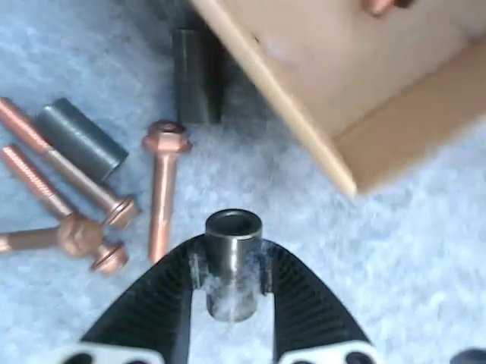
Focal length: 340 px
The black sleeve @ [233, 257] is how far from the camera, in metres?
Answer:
0.109 metres
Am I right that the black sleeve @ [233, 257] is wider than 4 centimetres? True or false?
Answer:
false
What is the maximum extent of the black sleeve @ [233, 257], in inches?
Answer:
1.5 inches
